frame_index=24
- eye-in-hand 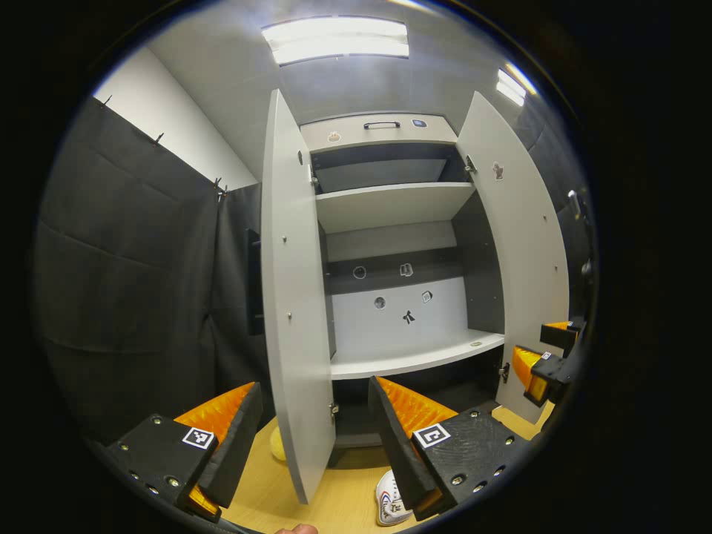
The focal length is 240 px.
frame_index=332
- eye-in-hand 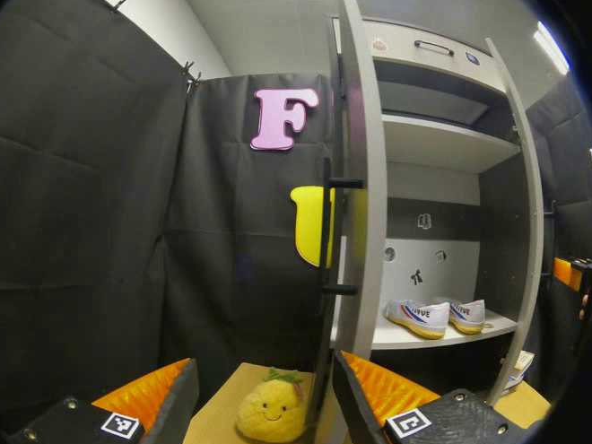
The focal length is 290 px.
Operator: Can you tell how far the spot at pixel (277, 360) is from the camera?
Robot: Approximately 43.6 inches.
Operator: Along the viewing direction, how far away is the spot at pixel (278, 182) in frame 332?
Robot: 47.9 inches from the camera.
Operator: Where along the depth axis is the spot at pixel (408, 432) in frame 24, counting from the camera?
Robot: Roughly 3.0 inches from the viewpoint.
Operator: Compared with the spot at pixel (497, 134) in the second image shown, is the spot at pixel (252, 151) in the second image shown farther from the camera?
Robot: yes
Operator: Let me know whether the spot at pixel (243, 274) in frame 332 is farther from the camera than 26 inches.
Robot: yes
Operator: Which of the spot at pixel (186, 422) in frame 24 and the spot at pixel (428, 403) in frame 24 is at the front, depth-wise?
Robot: The spot at pixel (186, 422) in frame 24 is in front.
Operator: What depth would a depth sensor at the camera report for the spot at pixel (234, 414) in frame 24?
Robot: The spot at pixel (234, 414) in frame 24 sits about 3.1 inches away.
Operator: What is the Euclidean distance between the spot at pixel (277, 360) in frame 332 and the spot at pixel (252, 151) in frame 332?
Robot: It comes to 41.8 inches.
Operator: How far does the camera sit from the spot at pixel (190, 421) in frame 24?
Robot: It's roughly 2.5 inches from the lens.
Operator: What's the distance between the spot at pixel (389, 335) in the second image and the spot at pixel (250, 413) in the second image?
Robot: Just about 14.6 inches.
